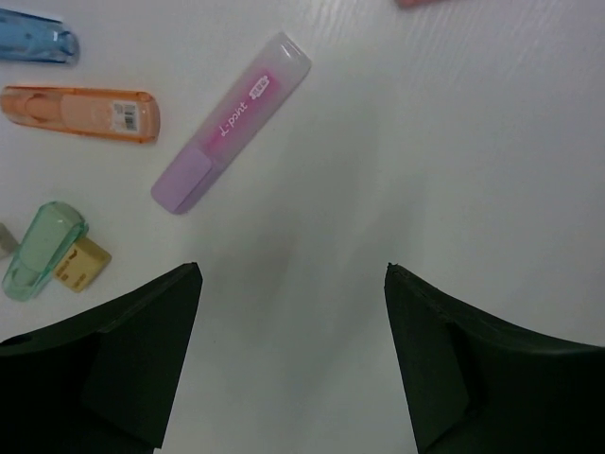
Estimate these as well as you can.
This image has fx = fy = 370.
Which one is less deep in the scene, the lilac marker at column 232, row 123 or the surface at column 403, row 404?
The closer one is the lilac marker at column 232, row 123.
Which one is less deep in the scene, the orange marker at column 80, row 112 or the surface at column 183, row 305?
The closer one is the surface at column 183, row 305.
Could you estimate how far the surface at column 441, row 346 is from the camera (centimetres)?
I'd say 8.9 centimetres.
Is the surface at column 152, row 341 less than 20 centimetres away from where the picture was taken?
Yes.
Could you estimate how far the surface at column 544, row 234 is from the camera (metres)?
0.222 metres.
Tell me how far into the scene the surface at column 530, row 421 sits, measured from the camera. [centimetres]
Looks like 5.8 centimetres.
